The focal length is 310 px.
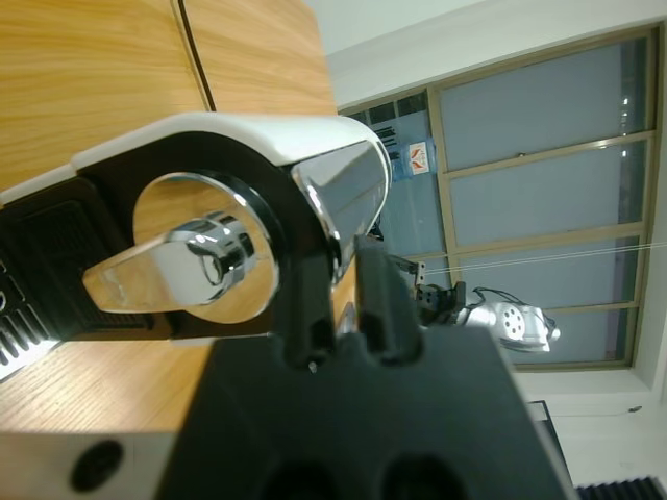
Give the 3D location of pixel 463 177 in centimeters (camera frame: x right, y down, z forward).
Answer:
(87.1, -65.6, 219.4)

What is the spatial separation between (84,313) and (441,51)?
226.3 cm

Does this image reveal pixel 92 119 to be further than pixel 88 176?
Yes

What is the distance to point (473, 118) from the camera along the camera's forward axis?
2.041 m

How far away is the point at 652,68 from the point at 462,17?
3.758 feet

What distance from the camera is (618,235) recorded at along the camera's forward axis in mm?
2081

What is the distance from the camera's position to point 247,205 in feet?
0.362

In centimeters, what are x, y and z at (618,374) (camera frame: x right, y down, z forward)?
(215.4, 81.0, 235.7)

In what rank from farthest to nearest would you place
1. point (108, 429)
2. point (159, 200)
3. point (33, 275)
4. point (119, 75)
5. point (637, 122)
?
point (637, 122), point (119, 75), point (108, 429), point (33, 275), point (159, 200)

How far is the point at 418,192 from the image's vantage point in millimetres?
2316

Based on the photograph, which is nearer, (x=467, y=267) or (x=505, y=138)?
(x=505, y=138)

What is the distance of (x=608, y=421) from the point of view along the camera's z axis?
2.133m

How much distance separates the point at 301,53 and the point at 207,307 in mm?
783

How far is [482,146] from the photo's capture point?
208.8 cm

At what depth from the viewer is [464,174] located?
218.5cm

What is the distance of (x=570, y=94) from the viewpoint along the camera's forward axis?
1857 millimetres

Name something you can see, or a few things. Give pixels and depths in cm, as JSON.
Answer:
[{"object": "chrome lever", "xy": [214, 255], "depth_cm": 10.4}]

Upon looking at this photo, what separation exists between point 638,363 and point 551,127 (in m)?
1.876
